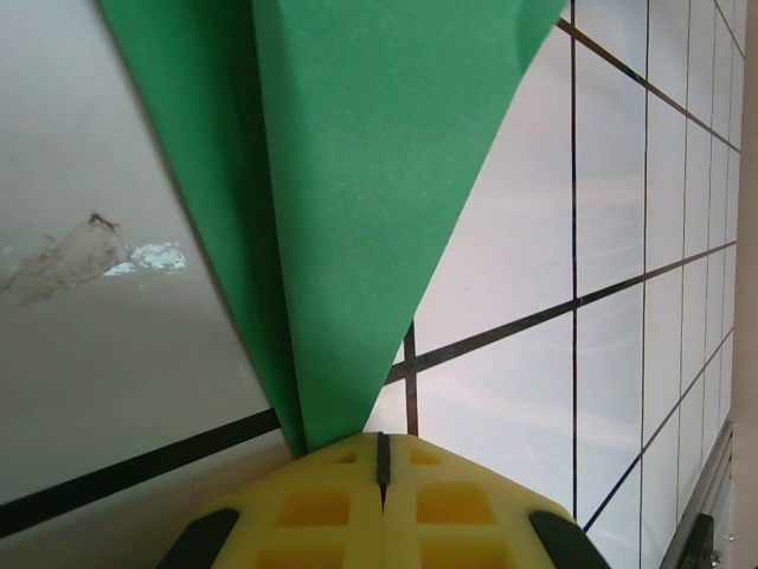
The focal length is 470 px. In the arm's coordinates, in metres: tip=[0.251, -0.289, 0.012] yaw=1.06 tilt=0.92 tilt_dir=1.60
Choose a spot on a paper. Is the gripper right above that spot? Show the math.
Paper: at (379, 178)
Going straight down, the gripper lands at: (361, 449)
Error right in the image ≈ -0.013 m (measured parallel to the ground, though from here the point appears right of the landing spot)
Error up in the image ≈ 0.052 m
Image right, in the arm's axes = (cos(yaw), sin(yaw)) = (cos(1.06), sin(1.06)) = (0.489, 0.872)
Image up, in the arm's axes = (-sin(yaw), cos(yaw)) = (-0.872, 0.489)
Move = error right × image right + error up × image up = -0.013 × (0.489, 0.872) + 0.052 × (-0.872, 0.489) = (-0.052, 0.014) m
Target = tip + move = (0.251, -0.289) + (-0.052, 0.014) = (0.199, -0.275) m
Length of the move = √((-0.052)² + 0.014²) = 0.054 m
Lined up (within 0.02 m)? 0.054 ≥ 0.02, so no
